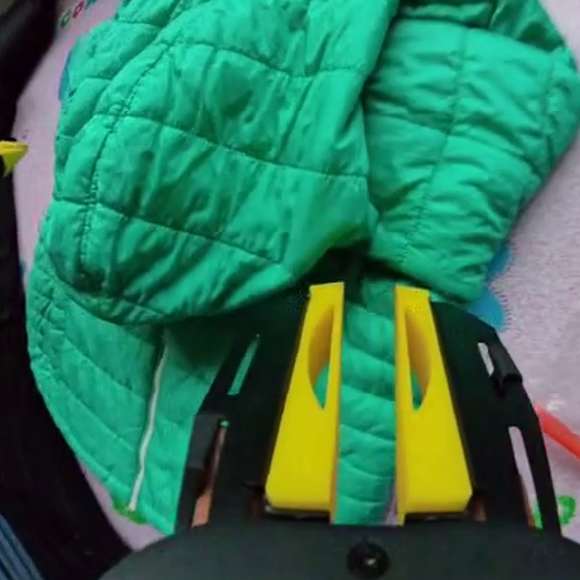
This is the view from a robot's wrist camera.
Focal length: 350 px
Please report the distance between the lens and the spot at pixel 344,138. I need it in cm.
Looks like 15.5 cm.
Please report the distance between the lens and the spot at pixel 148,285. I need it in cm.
Looks like 18.3 cm.
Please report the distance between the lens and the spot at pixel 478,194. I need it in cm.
Looks like 15.7 cm.
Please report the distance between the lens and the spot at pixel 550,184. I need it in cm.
Looks like 17.2 cm.
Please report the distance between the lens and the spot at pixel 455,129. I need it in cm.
Looks like 15.8 cm.
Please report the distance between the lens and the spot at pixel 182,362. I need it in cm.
Looks like 26.9 cm.
